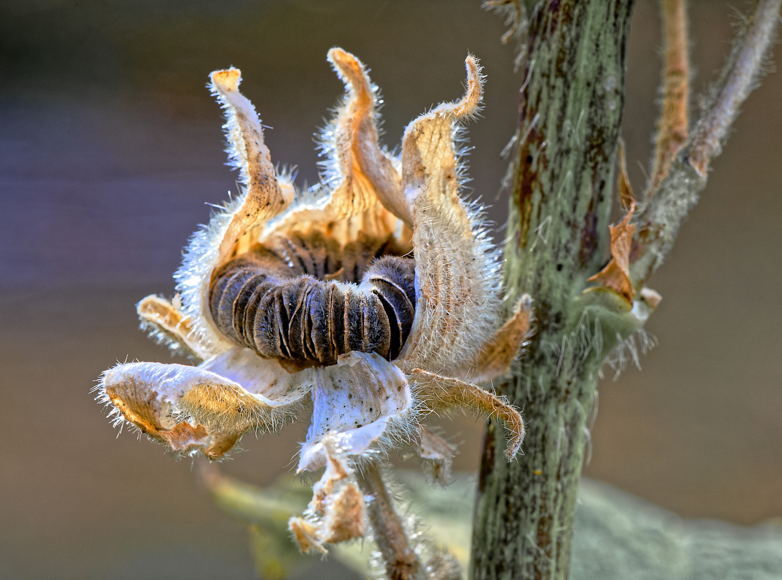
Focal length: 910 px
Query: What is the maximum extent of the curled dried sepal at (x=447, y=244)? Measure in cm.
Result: 2.1 cm
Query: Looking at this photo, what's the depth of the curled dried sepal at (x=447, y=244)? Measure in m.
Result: 0.061 m
